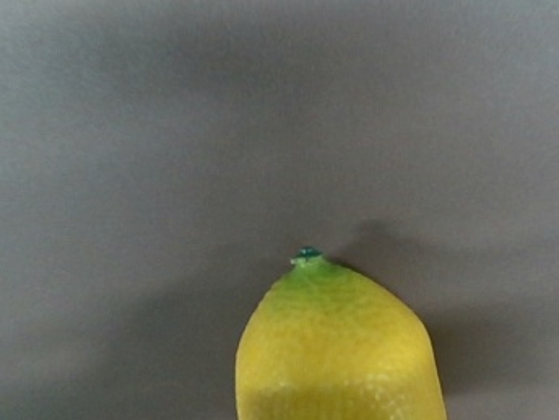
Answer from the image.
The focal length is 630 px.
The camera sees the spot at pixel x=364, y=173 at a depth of 0.191 meters.
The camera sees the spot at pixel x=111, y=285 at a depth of 0.220 meters.
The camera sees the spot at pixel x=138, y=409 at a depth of 0.236 meters.
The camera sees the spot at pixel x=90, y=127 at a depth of 0.202 meters.
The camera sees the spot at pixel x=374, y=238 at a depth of 0.198 meters.
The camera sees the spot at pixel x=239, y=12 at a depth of 0.182 meters.
